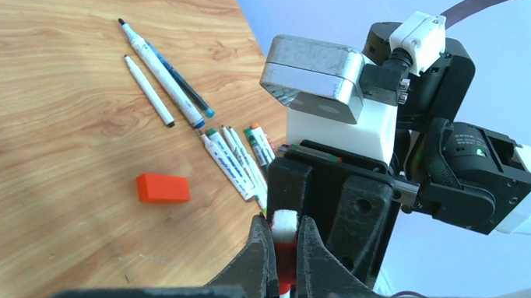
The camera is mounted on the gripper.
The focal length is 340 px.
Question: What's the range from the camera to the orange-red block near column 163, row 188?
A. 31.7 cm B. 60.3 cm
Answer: A. 31.7 cm

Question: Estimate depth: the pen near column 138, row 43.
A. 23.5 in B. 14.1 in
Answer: B. 14.1 in

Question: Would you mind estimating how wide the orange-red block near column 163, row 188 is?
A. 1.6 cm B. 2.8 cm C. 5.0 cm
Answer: B. 2.8 cm

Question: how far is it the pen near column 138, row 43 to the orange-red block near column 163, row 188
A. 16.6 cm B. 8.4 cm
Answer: A. 16.6 cm

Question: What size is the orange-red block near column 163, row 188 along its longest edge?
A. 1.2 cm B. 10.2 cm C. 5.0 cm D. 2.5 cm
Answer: C. 5.0 cm

